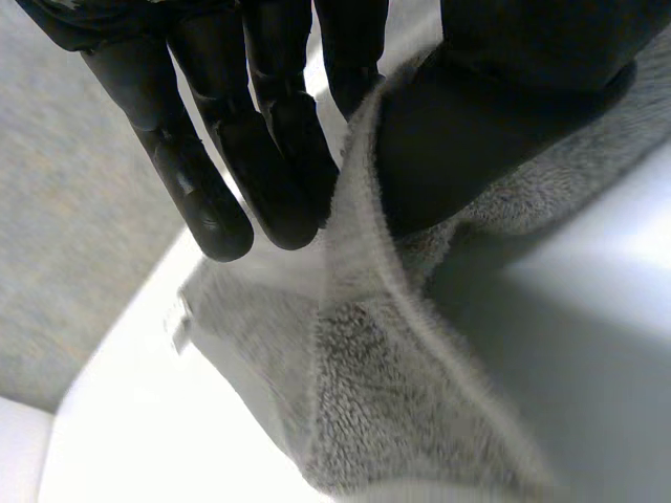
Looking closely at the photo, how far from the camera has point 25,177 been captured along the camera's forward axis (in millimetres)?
522

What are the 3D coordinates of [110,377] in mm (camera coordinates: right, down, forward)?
(-272, 148, 492)

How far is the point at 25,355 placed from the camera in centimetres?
55.7

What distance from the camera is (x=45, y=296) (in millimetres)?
556

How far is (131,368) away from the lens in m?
0.466

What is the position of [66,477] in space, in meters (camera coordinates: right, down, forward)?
(-0.271, 0.223, 0.409)

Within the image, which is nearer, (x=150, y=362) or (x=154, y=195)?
(x=150, y=362)

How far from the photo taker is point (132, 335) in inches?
20.59

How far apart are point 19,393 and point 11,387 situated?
14 mm

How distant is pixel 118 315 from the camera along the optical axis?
23.67 inches

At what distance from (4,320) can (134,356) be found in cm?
21.3

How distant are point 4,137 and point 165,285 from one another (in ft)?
0.867

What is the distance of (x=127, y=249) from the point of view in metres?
0.595

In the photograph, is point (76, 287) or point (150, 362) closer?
point (150, 362)

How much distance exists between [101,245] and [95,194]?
0.236ft

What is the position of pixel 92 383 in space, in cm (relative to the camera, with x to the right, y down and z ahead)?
(-31.4, 16.5, 52.6)

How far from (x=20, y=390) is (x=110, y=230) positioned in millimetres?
250

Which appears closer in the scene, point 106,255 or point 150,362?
point 150,362

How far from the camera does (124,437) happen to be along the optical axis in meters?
0.378

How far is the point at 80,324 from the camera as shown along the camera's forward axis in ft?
1.910

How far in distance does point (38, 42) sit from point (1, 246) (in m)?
0.260
